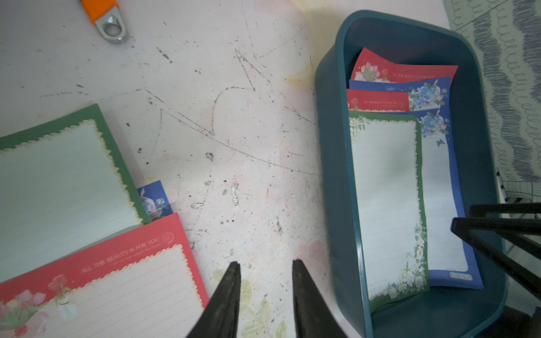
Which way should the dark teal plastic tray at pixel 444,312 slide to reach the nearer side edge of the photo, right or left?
right

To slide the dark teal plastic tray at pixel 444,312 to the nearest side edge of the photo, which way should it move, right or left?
right

